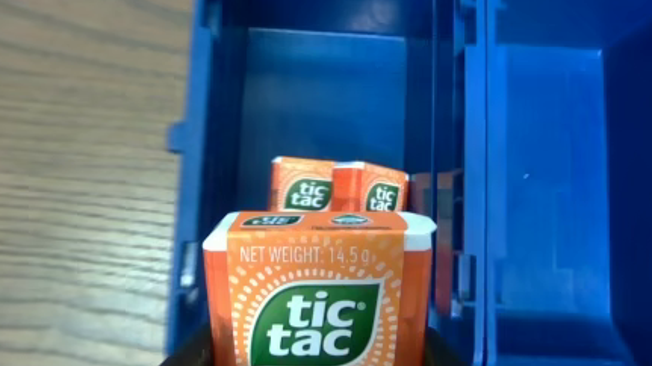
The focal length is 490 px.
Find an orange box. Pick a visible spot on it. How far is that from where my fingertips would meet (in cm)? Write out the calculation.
Where the fingertips would meet: pixel (309, 356), depth ≈ 9.6 cm
Orange box: pixel (316, 277), depth ≈ 7.7 cm
Ahead = object depth − fingertip depth = 7.7 − 9.6 = -1.9 cm
Right of the fingertips ≈ 0.1 cm
Down from the fingertips ≈ -2.0 cm
Distance = √(ahead² + right² + down²) = √((-1.9)² + 0.1² + (-2.0)²) = 2.8 cm
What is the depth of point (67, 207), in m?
0.233
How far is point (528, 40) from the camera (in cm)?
24.3
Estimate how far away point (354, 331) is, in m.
0.078
